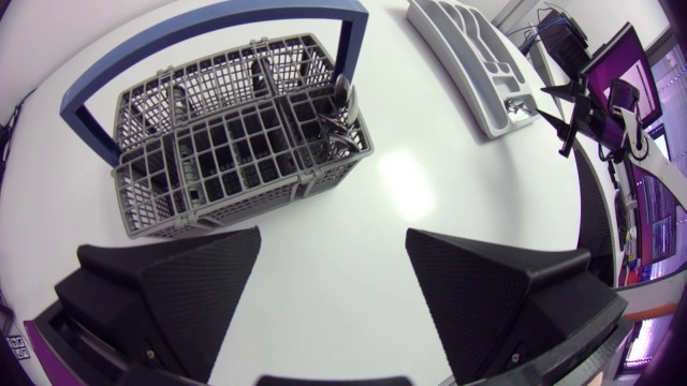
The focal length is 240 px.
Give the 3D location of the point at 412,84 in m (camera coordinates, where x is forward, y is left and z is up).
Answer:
(0.392, -0.140, 0.160)

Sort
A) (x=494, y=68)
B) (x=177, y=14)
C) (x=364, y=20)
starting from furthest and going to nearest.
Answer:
(x=494, y=68) → (x=177, y=14) → (x=364, y=20)

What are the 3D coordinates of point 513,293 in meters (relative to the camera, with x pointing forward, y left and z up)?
(0.039, -0.040, -0.027)

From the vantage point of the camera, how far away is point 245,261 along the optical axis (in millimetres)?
92

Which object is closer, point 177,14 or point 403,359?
point 403,359

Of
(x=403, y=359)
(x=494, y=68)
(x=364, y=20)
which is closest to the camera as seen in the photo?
(x=364, y=20)

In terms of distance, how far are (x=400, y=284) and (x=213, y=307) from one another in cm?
27.7

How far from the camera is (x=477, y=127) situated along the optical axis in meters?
0.400

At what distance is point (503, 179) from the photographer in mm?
381

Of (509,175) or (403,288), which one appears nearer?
(403,288)

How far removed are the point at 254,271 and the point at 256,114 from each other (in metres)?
0.181

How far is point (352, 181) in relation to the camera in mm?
316

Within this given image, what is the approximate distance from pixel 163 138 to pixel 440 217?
0.351 m

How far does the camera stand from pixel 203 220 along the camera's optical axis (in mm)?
191

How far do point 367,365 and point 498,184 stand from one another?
0.370 meters

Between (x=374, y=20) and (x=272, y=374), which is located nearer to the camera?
(x=272, y=374)

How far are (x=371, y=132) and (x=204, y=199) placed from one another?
0.816 ft

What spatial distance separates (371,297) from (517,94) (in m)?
0.528

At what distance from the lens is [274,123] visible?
0.640 feet

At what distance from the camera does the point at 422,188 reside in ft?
1.099

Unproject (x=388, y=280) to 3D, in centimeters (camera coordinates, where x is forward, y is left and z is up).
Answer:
(28.7, -7.0, -13.6)

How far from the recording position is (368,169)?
0.325 m

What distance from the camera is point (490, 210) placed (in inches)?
13.87
